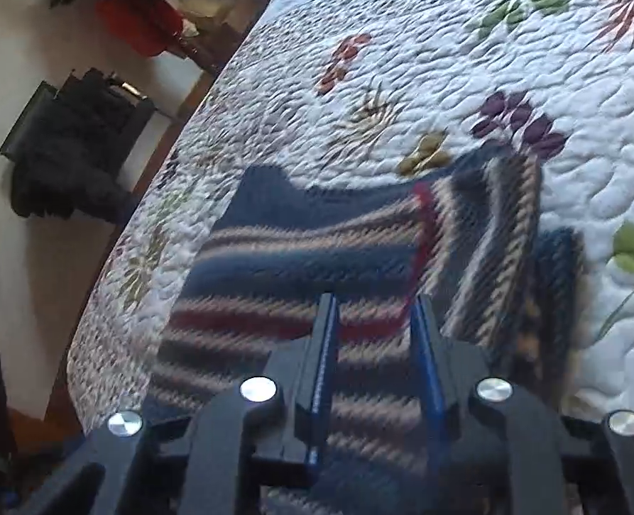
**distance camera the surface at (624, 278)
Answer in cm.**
About 17.4 centimetres.

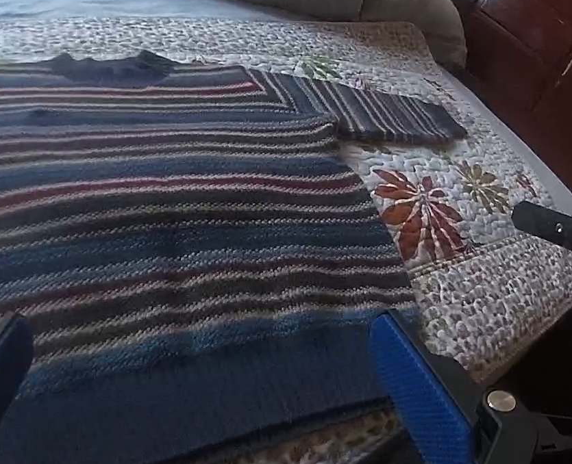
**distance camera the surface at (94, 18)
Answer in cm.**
About 64.7 centimetres.

